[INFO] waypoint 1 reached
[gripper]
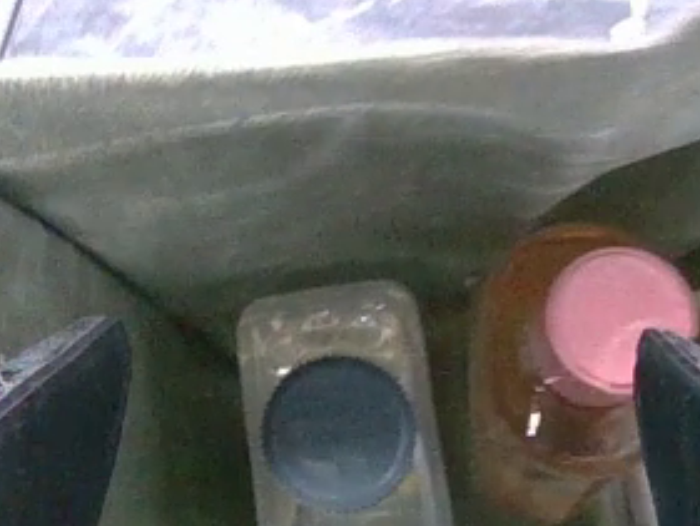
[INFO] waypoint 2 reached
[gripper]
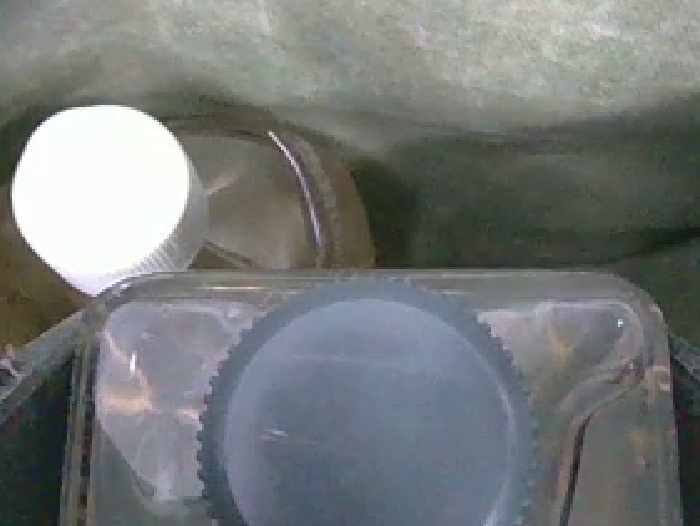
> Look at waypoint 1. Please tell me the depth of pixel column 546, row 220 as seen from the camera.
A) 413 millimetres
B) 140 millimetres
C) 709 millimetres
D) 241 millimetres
D)
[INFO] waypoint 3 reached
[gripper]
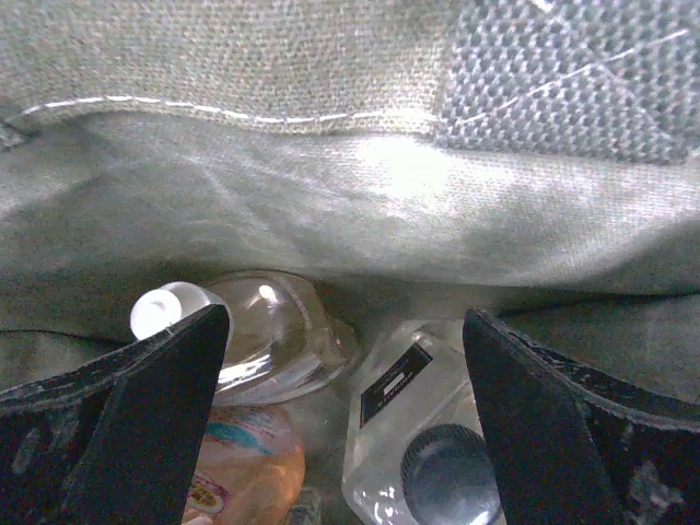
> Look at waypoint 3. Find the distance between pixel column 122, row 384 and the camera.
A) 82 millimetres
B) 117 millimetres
A)
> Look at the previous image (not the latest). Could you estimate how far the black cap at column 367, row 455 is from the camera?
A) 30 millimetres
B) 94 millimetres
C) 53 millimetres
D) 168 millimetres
B)
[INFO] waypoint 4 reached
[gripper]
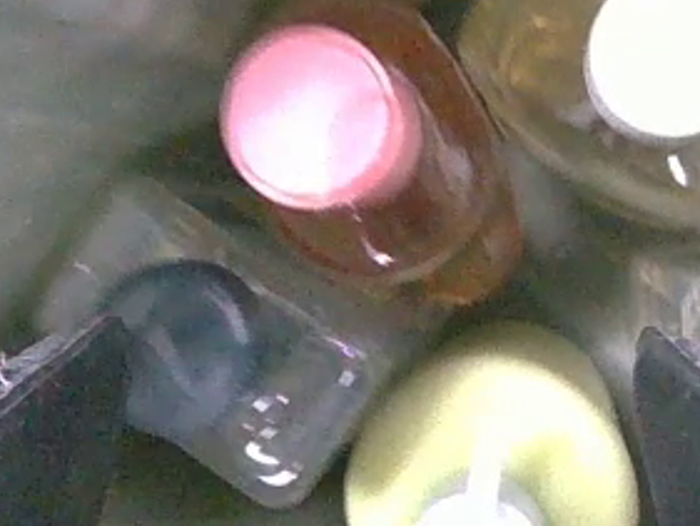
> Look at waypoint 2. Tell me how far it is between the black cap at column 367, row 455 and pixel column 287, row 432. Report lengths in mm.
8 millimetres
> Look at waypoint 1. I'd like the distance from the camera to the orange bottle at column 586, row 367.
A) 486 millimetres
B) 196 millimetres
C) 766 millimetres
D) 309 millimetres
B)
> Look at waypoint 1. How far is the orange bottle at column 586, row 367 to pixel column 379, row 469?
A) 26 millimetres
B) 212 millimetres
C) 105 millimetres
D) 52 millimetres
D)
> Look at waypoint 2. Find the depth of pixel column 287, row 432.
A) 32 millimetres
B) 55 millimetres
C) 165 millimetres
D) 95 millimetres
D)
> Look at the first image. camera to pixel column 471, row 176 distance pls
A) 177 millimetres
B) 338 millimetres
A)
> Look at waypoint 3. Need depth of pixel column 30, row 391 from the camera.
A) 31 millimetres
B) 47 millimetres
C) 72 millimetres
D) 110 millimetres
C)
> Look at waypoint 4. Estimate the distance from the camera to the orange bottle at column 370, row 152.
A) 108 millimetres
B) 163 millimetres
B)
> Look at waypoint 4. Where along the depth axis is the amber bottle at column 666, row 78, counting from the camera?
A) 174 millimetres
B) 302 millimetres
A)
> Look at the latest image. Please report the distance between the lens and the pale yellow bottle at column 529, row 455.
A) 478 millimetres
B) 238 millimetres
B)
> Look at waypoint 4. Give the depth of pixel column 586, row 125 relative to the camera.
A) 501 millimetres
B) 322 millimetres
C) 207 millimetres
C)
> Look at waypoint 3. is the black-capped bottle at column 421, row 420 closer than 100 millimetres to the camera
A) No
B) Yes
A)
